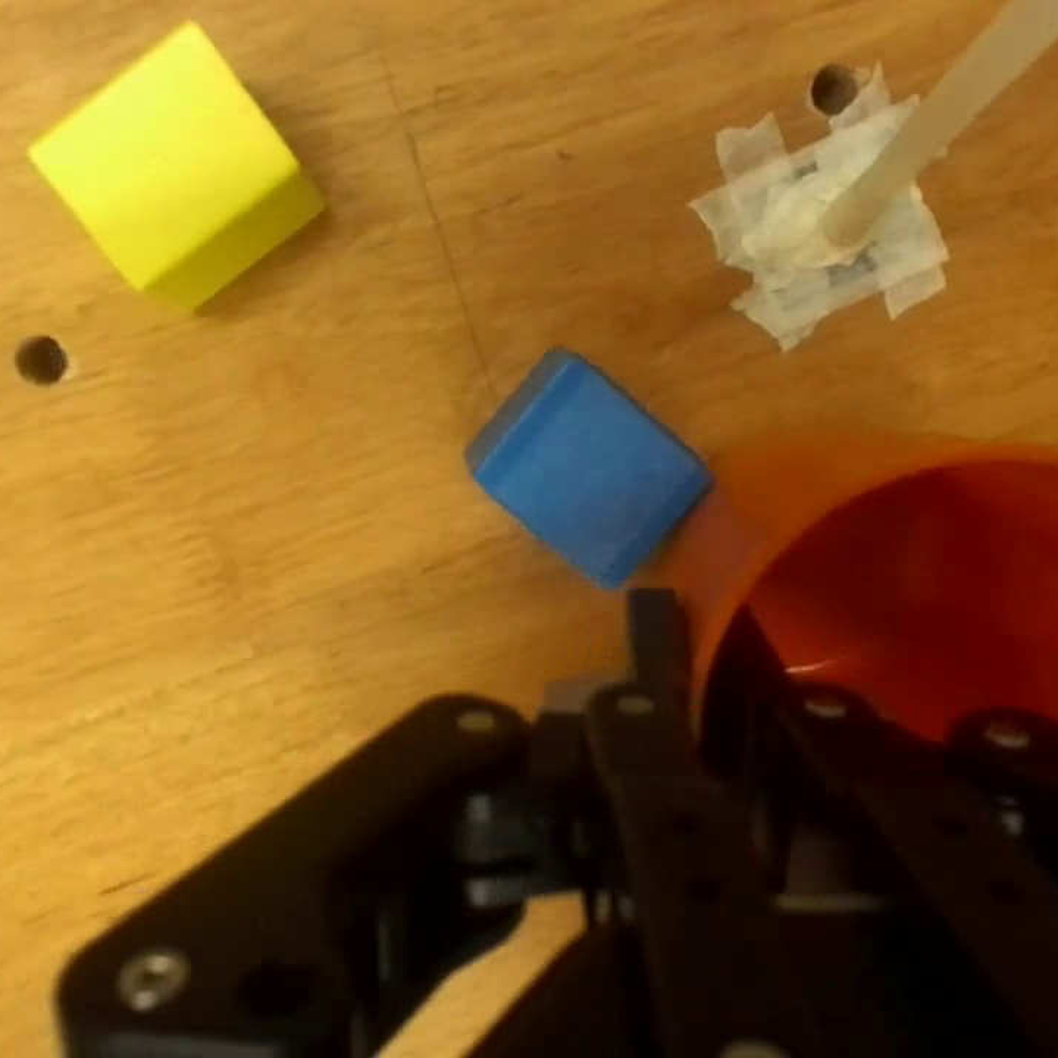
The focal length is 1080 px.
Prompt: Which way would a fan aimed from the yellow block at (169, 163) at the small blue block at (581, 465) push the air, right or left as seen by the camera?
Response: Right

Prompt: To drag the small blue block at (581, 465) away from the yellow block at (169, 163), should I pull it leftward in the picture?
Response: No

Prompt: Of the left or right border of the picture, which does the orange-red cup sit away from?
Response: Left

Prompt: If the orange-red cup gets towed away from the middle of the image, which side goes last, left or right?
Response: Left

